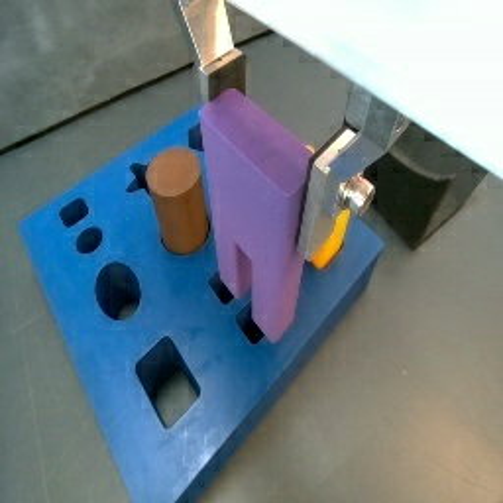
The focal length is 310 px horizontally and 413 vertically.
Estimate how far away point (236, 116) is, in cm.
13.7
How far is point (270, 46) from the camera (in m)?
0.512
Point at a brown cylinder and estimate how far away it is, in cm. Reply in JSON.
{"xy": [177, 203], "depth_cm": 22.0}
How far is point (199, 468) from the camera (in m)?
0.183
